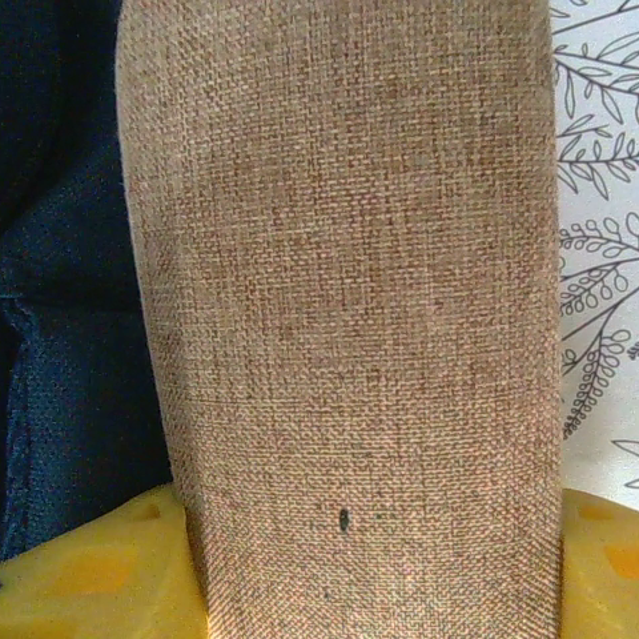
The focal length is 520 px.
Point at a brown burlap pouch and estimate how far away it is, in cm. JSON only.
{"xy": [338, 163], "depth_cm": 6.5}
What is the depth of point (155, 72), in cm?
6.8
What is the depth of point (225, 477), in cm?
7.3
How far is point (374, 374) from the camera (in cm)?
6.8
